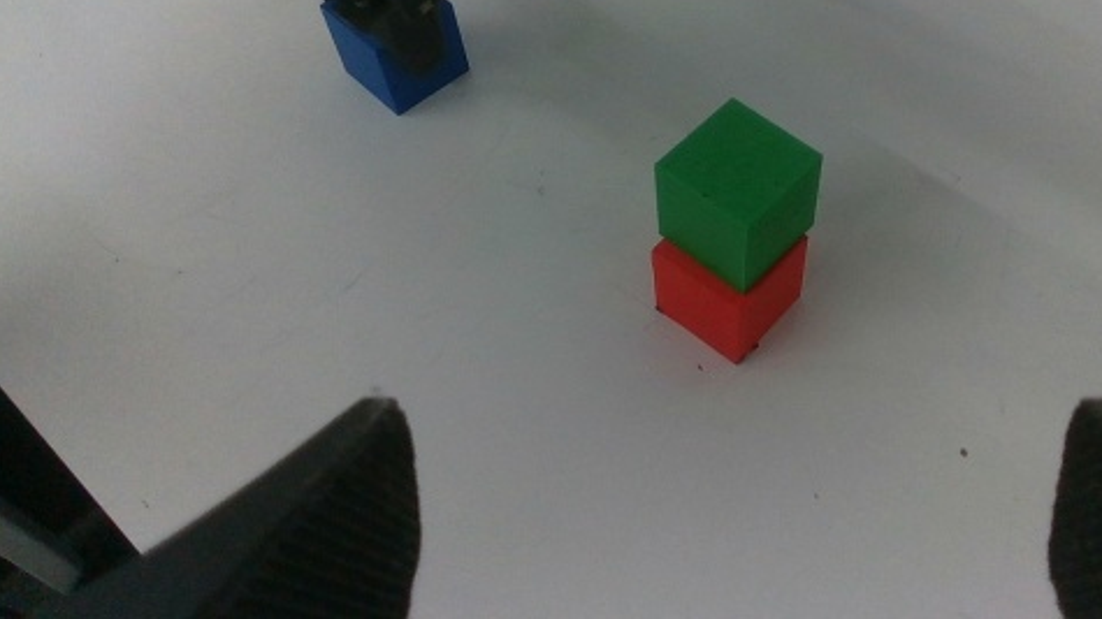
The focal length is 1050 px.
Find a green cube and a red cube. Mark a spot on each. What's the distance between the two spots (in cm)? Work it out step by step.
Green cube: pixel (738, 175), depth ≈ 40.8 cm
Red cube: pixel (729, 316), depth ≈ 44.8 cm
Offset across the image ≈ 5.9 cm
Depth offset = 44.8 - 40.8 = 4.0 cm
Straight-line distance = √(offset across the image² + depth offset²) = √(5.9² + 4.0²) = 7.1 cm
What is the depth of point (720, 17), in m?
0.617
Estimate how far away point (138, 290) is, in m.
0.507
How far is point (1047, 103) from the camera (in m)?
0.575
